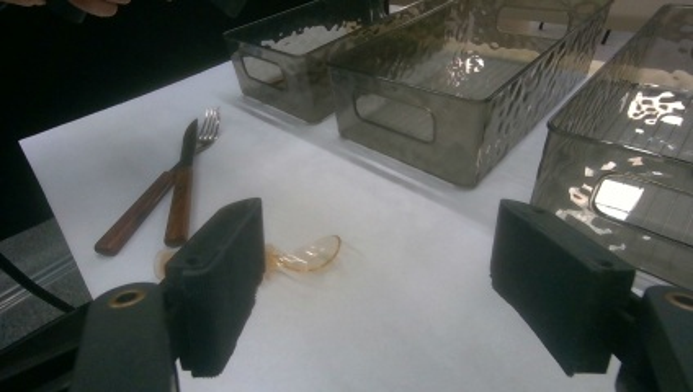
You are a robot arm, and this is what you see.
> How far would I have to move to get from the spoon at (x=306, y=252) to point (x=128, y=187) in a straight line in inches?
It comes to 8.2 inches.
> Checking: how far is the spoon at (x=306, y=252) from my camera right now in inches?
It's roughly 9.9 inches from the lens.
> Could you estimate how far point (x=100, y=285) is from the camera in inches?
Somewhere near 9.9 inches.
